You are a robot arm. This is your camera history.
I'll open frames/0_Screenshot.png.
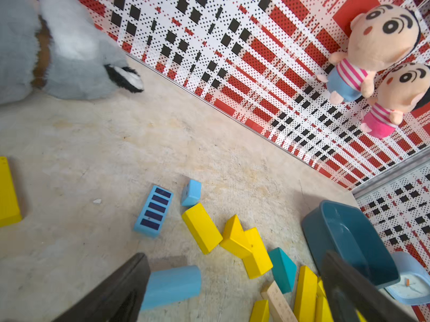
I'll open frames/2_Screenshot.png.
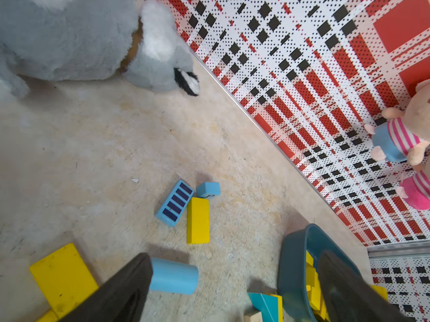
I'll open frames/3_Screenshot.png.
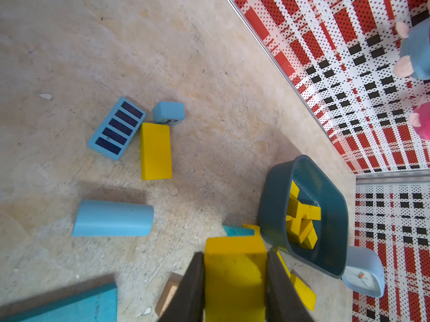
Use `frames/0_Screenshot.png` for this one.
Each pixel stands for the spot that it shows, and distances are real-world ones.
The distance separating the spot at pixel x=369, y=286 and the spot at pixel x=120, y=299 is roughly 3.9 inches.
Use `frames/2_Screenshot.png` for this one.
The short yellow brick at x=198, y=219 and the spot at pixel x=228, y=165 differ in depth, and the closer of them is the short yellow brick at x=198, y=219.
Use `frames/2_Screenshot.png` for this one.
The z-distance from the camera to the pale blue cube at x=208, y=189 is 11.2 inches.
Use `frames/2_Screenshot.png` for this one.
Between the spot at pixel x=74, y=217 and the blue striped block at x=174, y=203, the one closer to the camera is the spot at pixel x=74, y=217.
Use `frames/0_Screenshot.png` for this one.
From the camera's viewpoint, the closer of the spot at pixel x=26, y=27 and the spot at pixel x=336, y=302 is the spot at pixel x=336, y=302.
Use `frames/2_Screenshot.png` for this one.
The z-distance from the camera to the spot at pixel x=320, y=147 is 21.0 inches.
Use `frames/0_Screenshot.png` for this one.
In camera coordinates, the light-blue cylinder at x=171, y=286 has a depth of 7.4 inches.
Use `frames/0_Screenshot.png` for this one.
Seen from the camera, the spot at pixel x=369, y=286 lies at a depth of 2.5 inches.
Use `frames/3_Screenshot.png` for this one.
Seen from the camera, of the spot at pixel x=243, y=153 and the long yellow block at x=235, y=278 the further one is the spot at pixel x=243, y=153.
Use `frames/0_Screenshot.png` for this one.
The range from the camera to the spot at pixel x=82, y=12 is 9.8 inches.
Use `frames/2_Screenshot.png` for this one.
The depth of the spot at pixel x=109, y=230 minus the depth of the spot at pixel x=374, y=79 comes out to -5.8 inches.
